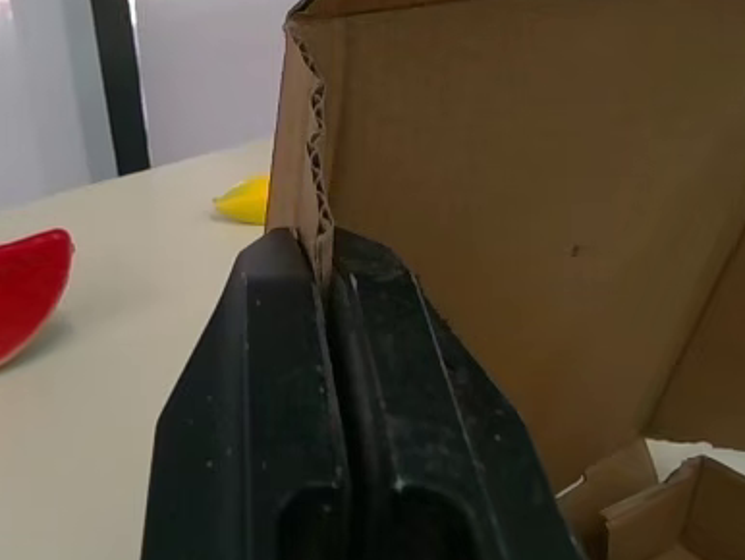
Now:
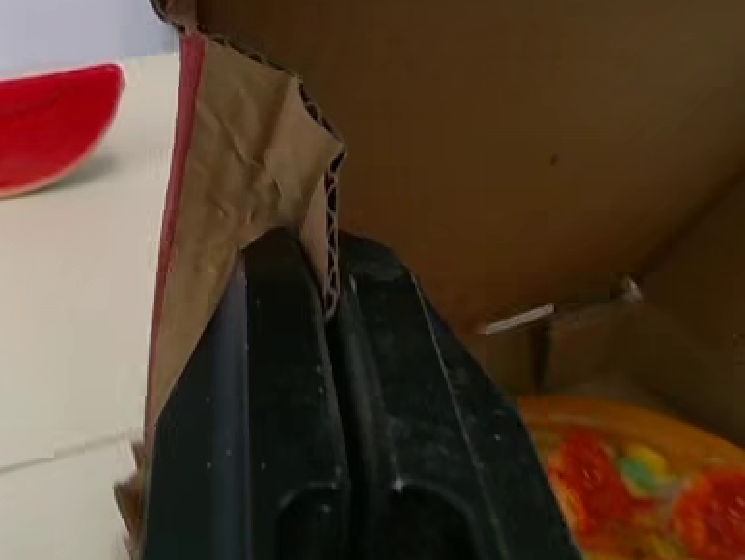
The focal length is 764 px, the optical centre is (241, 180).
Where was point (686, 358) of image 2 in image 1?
out of view
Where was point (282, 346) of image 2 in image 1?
on the gripper
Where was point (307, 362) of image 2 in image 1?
on the gripper
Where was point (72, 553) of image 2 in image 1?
out of view
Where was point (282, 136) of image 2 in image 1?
moved
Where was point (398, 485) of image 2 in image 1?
on the gripper
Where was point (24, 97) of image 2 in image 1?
out of view
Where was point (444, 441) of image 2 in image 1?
on the gripper
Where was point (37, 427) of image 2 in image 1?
out of view
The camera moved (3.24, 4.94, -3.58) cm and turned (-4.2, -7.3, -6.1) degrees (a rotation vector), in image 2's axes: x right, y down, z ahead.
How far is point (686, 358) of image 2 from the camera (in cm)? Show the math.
Same point in image 1: out of view, so can't triangulate
Depth ≈ 25.6 cm
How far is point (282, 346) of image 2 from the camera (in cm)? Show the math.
Same point in image 1: it moves with the camera, so can't triangulate
Depth ≈ 6.7 cm
